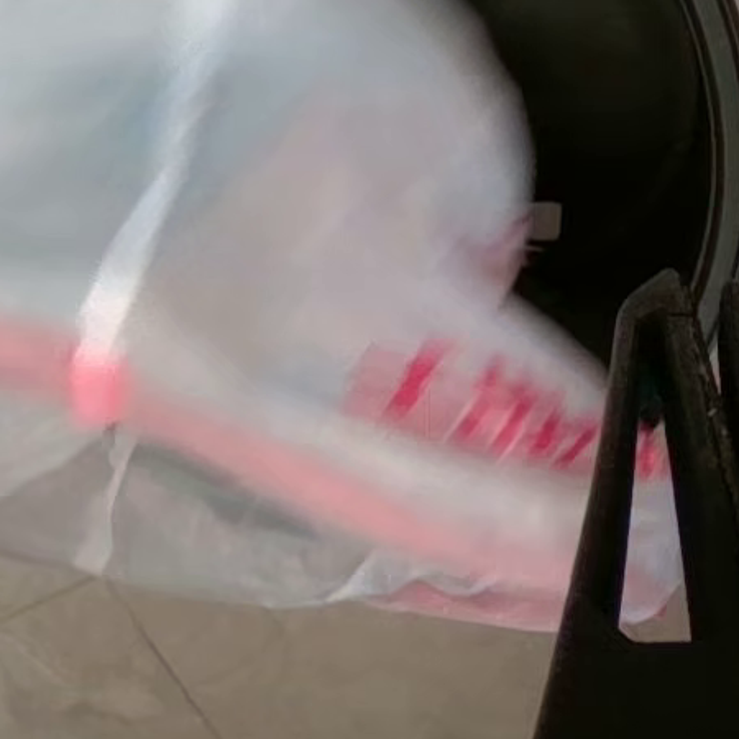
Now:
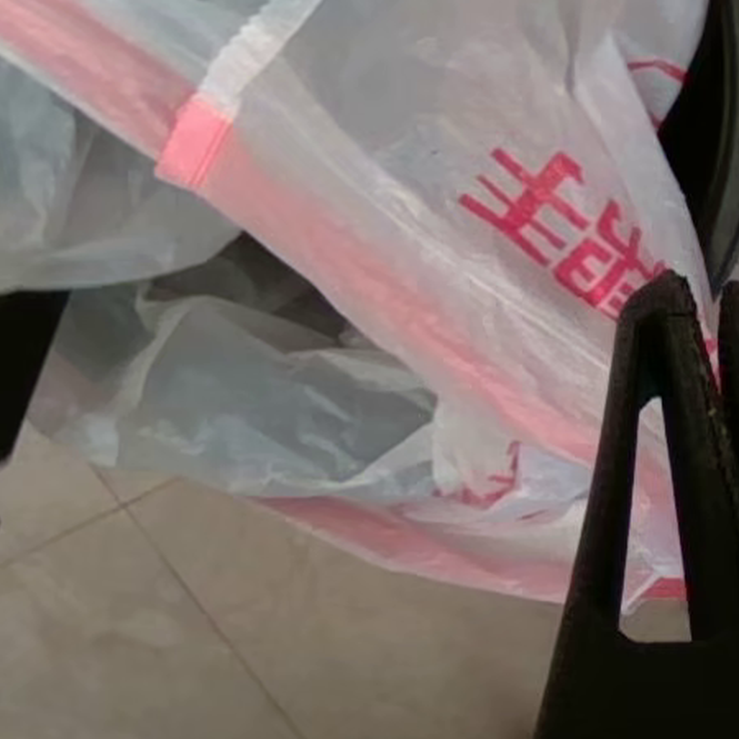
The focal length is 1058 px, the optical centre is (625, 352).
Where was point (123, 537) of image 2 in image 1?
[100, 606]
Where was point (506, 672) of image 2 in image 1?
out of view
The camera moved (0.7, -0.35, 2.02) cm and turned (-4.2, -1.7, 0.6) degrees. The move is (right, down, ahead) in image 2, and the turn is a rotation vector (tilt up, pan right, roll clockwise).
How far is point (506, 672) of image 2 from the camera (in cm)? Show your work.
Match in image 1: out of view, so can't triangulate
Estimated depth ~ 70.3 cm
